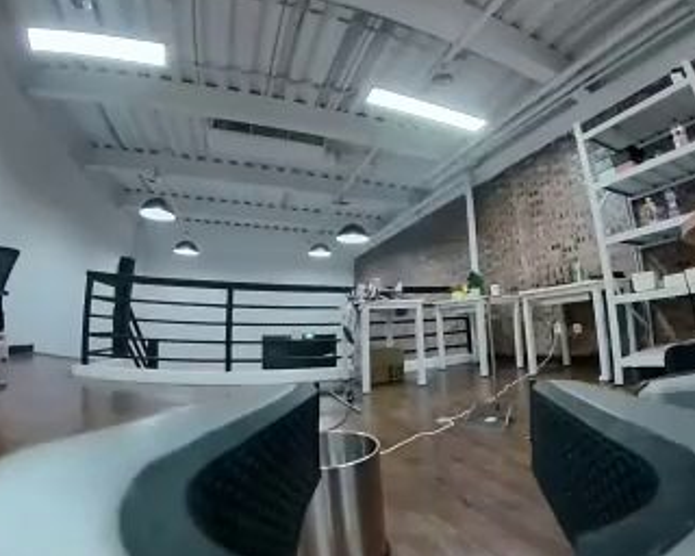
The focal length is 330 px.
From the look of it, the point at 624,209 is 2.1 m from the camera.
The z-distance from the camera to the point at 622,77 is 1.9 m.
The depth of the point at 246,207 is 6.3 m.
Looking through the camera, the point at 253,42 is about 2.5 m away.
Taking depth into account, the point at 500,144 and the point at 253,42 are 3.1 m apart.
Of the point at 348,187 and the point at 500,144, the lower depth value goes to the point at 500,144.
The camera sees the point at 172,72 at a depth of 2.9 m.
